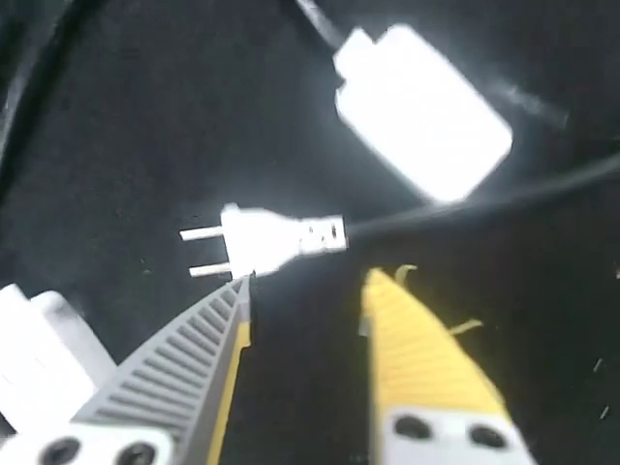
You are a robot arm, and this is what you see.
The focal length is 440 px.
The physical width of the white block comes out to 0.035 metres.
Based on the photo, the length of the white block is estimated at 0.062 metres.
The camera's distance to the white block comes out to 0.138 metres.
